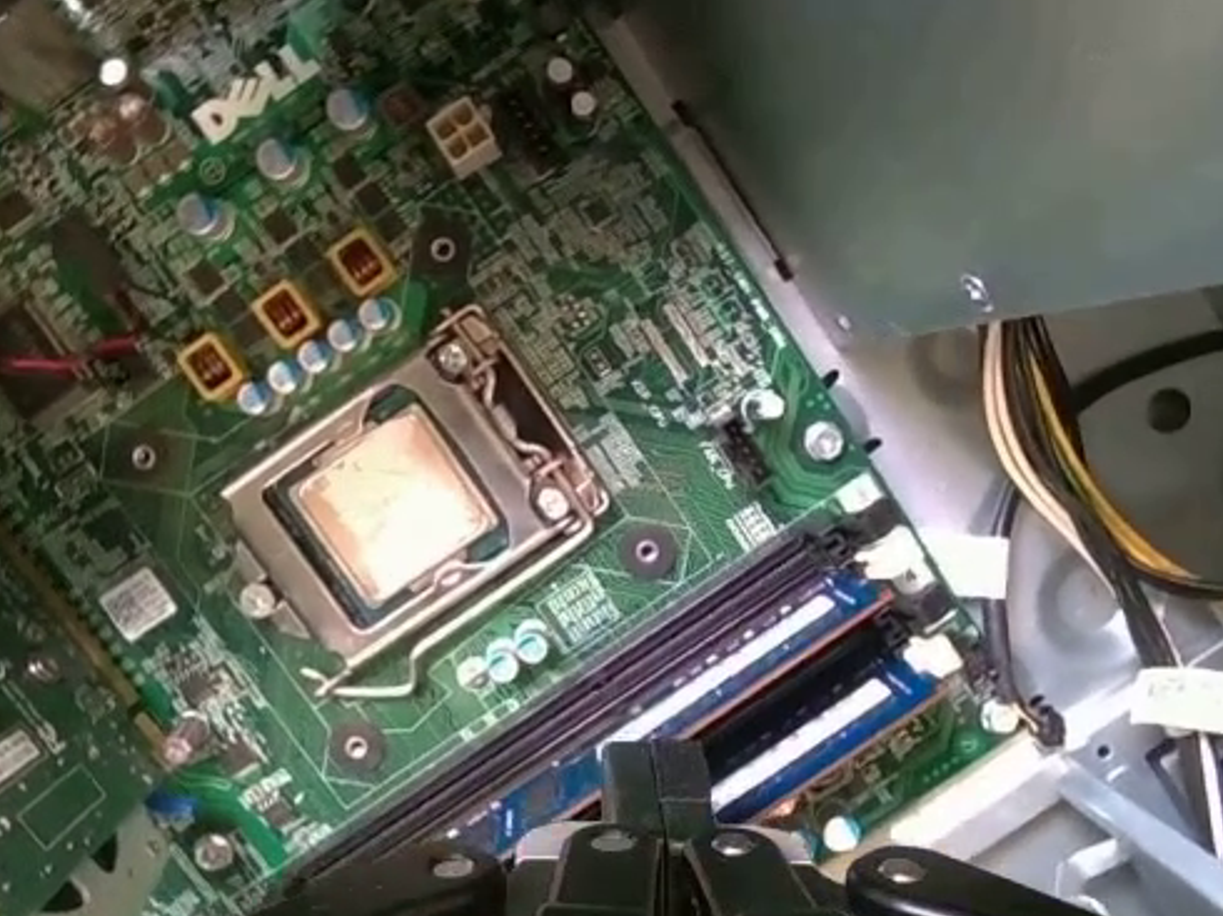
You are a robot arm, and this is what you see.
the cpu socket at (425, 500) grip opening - 2.7 in
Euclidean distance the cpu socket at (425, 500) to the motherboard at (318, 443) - 1.0 in
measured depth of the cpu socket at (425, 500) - 7.9 in
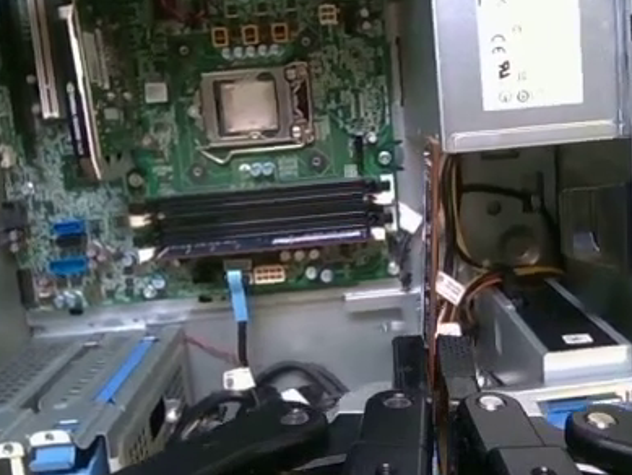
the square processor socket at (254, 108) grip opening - 1.8 in
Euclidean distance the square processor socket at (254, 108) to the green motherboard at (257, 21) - 2.1 in
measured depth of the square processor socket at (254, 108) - 15.6 in
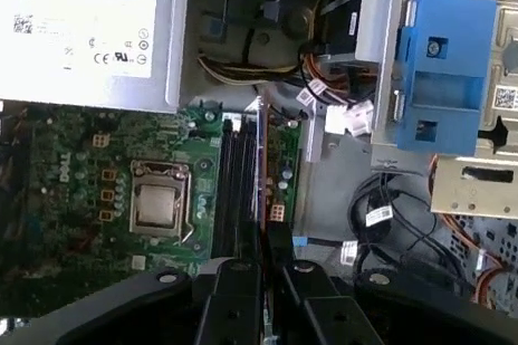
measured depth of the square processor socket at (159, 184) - 15.1 in
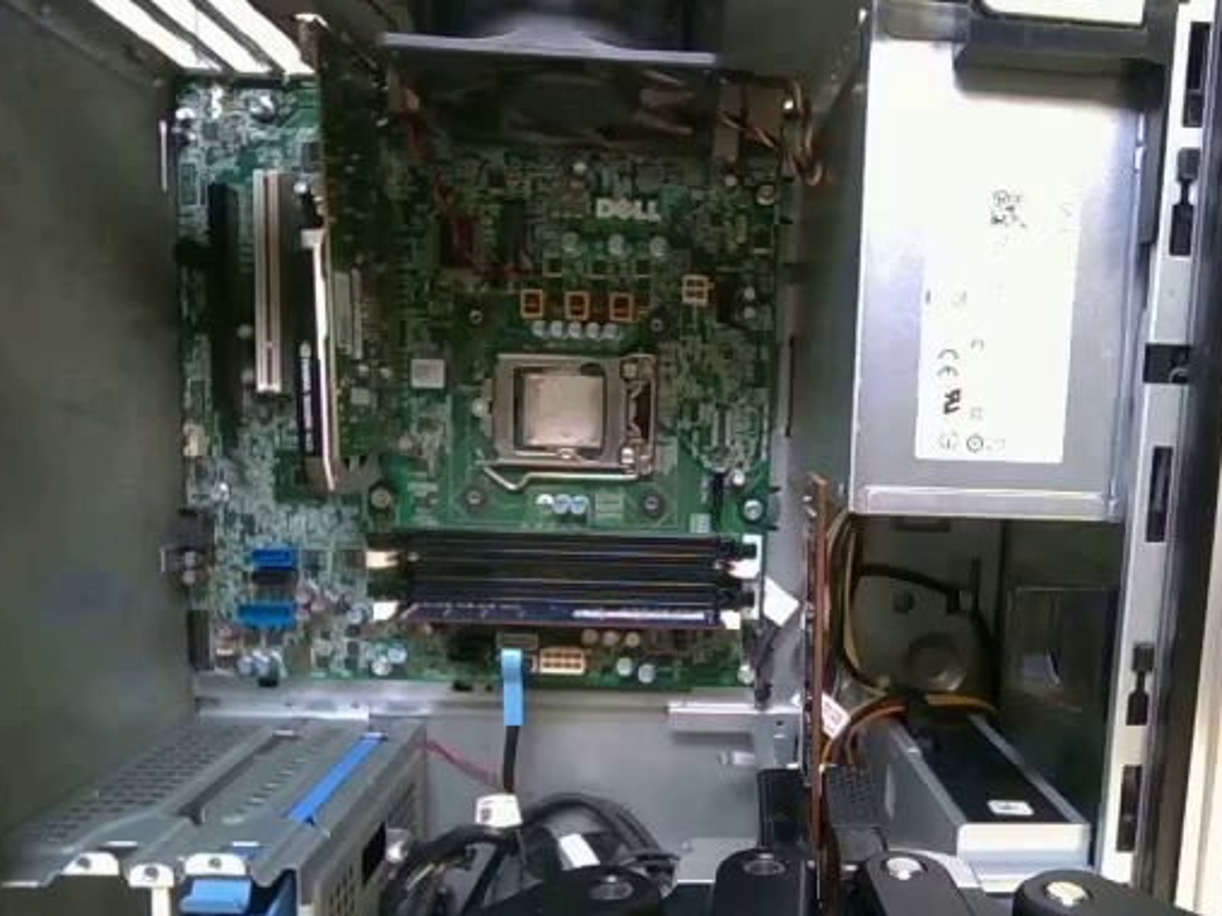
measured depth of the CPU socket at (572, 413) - 15.6 in
